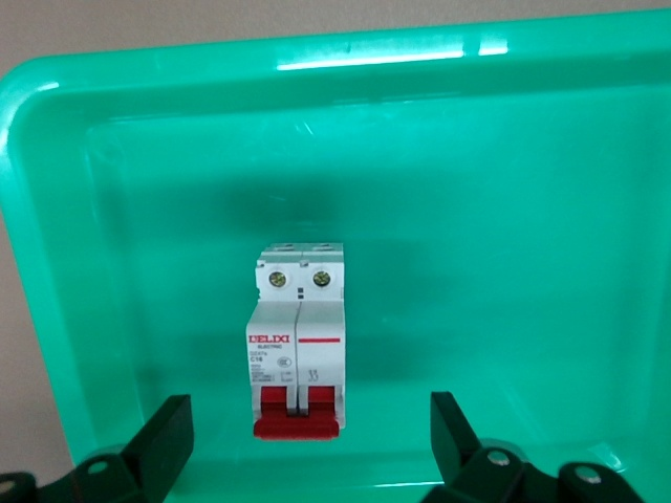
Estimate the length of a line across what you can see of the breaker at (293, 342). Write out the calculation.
Real size ≈ 3.6 cm
Edge pixels: (246, 342), (344, 342)
Size in pixels = 344 − 246 = 98 px
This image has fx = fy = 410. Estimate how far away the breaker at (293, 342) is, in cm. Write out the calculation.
Depth = focal length × real size / size in pixels = 410 × 3.6 / 98 = 15.1 cm
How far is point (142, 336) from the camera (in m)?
0.215
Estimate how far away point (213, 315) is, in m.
0.212
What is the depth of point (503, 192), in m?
0.195
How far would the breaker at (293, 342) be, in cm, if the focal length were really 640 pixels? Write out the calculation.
Depth = focal length × real size / size in pixels = 640 × 3.6 / 98 = 23.5 cm
